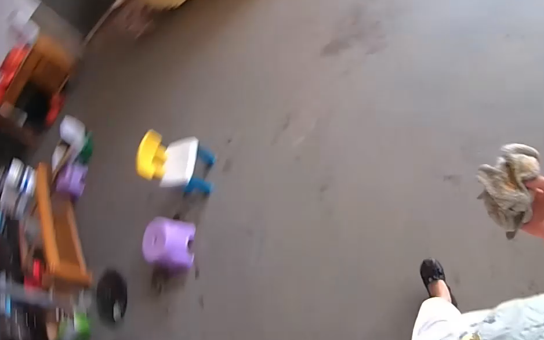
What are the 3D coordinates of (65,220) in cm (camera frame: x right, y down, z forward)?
(-176.9, 47.0, 267.6)

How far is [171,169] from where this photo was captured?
192.6cm

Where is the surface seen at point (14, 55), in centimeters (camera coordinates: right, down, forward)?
(-323.1, -123.1, 340.0)

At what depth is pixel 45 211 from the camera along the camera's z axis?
239.4cm

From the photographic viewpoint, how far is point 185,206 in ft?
6.700

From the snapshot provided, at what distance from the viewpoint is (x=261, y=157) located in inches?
74.96

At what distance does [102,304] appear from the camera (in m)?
2.189

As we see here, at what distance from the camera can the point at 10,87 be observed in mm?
3489

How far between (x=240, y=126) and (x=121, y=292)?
4.452 ft

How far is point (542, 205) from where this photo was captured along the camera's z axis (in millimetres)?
437

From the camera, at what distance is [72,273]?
2.253 meters

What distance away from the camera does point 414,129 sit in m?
1.638

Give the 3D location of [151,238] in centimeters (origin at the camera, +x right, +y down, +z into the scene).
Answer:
(-66.7, 38.4, 187.9)
